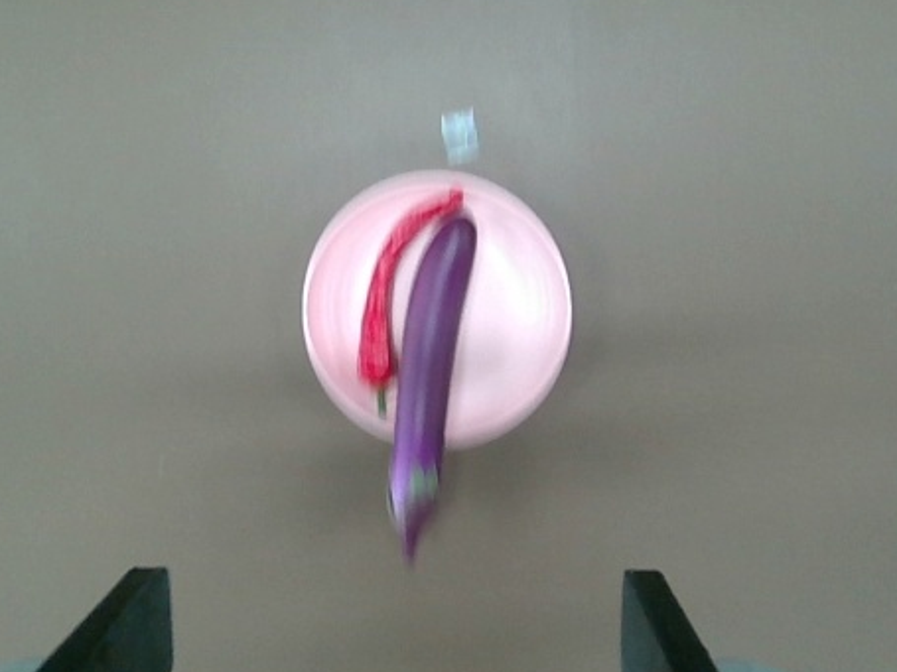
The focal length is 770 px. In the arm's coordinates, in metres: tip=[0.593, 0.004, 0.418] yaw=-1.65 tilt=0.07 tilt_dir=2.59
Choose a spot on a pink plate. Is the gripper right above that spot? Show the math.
Pink plate: at (517, 310)
Where the gripper would land: (451, 302)
Error right in the picture ≈ 0.050 m
Error up in the picture ≈ -0.010 m
Picture right, in the arm's axes = (cos(yaw), sin(yaw)) = (cos(-1.65), sin(-1.65)) = (-0.079, -0.997)
Picture up, in the arm's axes = (-sin(yaw), cos(yaw)) = (0.997, -0.079)
Move = error right * picture right + error up * picture up = 0.050 * (-0.079, -0.997) + (-0.010) * (0.997, -0.079) = (-0.014, -0.049) m
Goal = tip + move = (0.593, 0.004) + (-0.014, -0.049) = (0.579, -0.045) m
Length of the move = sqrt((-0.014)^2 + (-0.049)^2) = 0.051 m
Lined up (within 0.02 m)? 0.051 >= 0.02, so no
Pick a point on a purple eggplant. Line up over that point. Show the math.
Purple eggplant: at (434, 308)
Where the gripper would land: (451, 302)
Error right in the picture ≈ -0.012 m
Error up in the picture ≈ -0.004 m
Picture right, in the arm's axes = (cos(yaw), sin(yaw)) = (cos(-1.65), sin(-1.65)) = (-0.079, -0.997)
Picture up, in the arm's axes = (-sin(yaw), cos(yaw)) = (0.997, -0.079)
Move = error right * picture right + error up * picture up = -0.012 * (-0.079, -0.997) + (-0.004) * (0.997, -0.079) = (-0.003, 0.012) m
Goal = tip + move = (0.593, 0.004) + (-0.003, 0.012) = (0.590, 0.016) m
Length of the move = sqrt((-0.003)^2 + 0.012^2) = 0.012 m
Lined up before the move (within 0.02 m)? 0.012 < 0.02, so yes
